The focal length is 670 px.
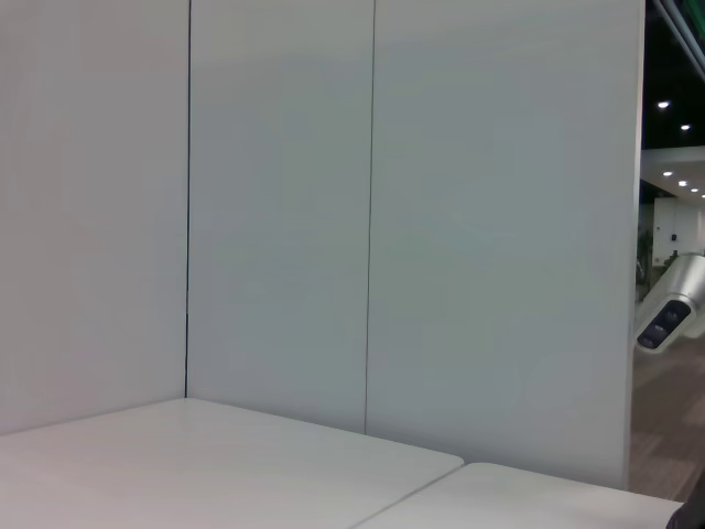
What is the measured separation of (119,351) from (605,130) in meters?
0.842

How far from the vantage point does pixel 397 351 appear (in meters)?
1.034

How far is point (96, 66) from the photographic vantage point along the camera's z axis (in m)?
1.099

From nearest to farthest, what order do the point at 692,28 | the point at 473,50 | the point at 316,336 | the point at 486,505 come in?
the point at 486,505 → the point at 473,50 → the point at 316,336 → the point at 692,28

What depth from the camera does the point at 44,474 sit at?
0.847m

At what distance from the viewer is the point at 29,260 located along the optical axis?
3.370ft

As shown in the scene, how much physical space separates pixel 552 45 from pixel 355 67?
0.307 m

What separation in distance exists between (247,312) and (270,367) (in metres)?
0.107

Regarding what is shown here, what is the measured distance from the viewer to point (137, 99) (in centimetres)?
116.1

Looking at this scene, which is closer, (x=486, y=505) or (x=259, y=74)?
(x=486, y=505)

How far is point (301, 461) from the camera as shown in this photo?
0.918 m

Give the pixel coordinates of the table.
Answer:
[221, 464]

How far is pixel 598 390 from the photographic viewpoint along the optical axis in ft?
2.873

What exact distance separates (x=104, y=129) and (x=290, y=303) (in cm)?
42.0

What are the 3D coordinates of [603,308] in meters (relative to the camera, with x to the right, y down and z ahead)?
(0.331, 0.050, 0.869)

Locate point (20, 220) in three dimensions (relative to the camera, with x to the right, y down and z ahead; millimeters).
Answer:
(-486, -73, 1013)

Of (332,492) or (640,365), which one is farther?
(640,365)

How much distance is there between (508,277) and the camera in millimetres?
936
